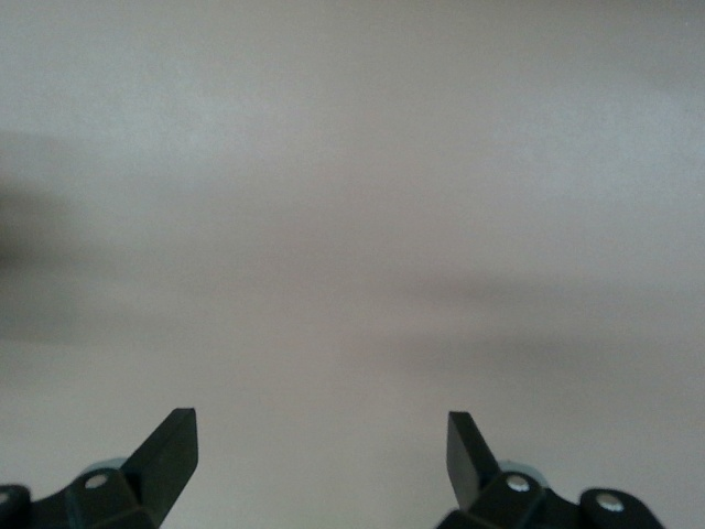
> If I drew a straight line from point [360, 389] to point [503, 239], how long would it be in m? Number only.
0.260
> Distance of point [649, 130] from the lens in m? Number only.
0.494
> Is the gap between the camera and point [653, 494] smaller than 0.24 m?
No
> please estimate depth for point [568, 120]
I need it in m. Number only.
0.491
